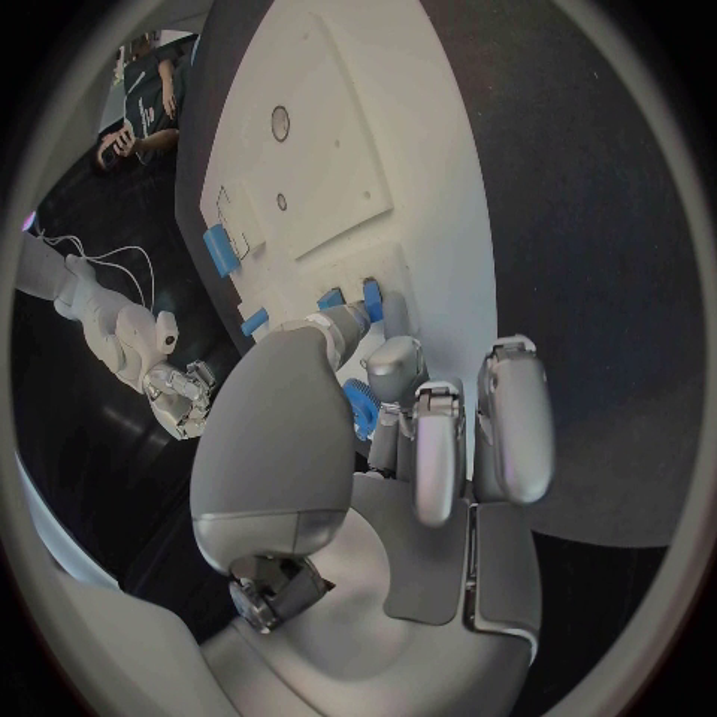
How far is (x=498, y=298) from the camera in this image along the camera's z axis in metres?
0.099

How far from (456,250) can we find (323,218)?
90 millimetres

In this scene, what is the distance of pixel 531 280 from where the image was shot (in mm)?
83

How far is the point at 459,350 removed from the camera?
13.2cm

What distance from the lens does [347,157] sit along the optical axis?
0.314 feet

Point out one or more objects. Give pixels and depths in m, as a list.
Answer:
- board [435,196]: 0.090 m

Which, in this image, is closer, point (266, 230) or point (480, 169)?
point (480, 169)

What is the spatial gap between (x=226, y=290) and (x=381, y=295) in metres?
0.420

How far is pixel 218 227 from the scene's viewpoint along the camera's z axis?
0.219 metres

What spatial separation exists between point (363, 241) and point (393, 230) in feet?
0.079

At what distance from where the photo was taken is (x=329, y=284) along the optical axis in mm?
163

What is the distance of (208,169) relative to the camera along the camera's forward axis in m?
0.183

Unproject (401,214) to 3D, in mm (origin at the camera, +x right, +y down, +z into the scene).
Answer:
(23, -68, 106)

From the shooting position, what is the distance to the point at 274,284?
9.09 inches

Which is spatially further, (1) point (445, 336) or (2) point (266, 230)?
(2) point (266, 230)

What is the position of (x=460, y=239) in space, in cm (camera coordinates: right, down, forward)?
(5.4, -5.2, 9.6)

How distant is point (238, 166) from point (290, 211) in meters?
0.097
